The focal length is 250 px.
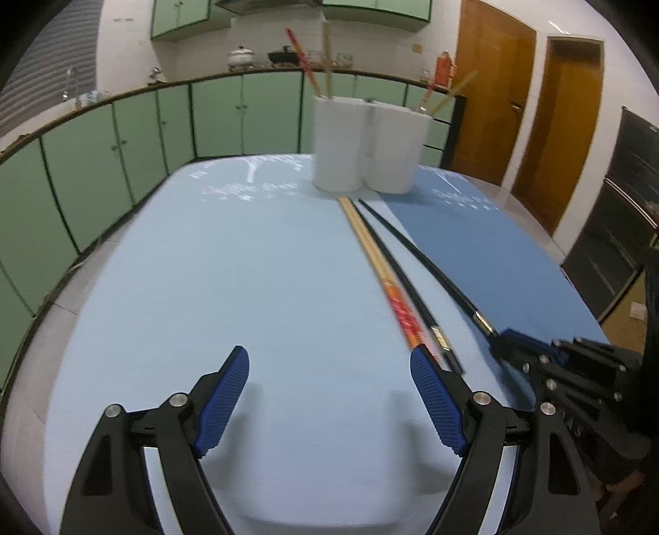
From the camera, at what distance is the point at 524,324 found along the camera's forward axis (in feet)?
0.590

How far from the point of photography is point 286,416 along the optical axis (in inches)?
4.74

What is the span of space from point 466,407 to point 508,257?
0.875 feet

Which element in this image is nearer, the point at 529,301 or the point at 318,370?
the point at 318,370

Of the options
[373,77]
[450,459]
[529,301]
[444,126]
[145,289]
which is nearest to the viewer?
[450,459]

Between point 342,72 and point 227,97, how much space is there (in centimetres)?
88.1

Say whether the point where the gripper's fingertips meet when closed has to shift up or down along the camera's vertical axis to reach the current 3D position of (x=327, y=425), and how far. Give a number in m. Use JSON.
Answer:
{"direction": "down", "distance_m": 0.043}

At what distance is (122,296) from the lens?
0.534 feet

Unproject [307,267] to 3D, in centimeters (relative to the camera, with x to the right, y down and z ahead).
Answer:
(-1.8, -1.0, 20.7)

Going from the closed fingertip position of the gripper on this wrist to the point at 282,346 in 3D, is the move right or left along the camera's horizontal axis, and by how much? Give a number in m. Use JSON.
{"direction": "left", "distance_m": 0.029}

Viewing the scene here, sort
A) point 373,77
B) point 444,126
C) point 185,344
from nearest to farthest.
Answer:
1. point 185,344
2. point 373,77
3. point 444,126

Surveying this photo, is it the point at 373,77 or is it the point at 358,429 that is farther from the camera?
the point at 373,77

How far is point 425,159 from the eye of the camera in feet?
5.550

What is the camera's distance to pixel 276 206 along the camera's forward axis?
27.6 cm

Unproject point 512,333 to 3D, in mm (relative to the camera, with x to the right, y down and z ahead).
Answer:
(135, 40, 147)

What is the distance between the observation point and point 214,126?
1.612 metres

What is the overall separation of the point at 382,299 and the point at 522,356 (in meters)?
0.114

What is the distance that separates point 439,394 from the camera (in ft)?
0.259

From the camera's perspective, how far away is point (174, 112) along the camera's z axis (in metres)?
1.306

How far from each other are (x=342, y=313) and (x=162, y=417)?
0.135m

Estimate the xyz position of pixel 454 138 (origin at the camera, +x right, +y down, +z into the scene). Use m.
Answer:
(0.949, -1.072, 1.530)

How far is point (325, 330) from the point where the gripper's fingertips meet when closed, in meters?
0.034

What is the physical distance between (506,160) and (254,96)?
99.35 inches

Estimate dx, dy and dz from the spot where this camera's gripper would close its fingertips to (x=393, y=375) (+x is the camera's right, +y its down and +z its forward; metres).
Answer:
(0.039, 0.024, 0.013)

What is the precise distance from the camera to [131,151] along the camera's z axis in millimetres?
1003

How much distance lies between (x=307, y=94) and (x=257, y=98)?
374 millimetres

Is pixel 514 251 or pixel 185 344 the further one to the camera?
pixel 514 251
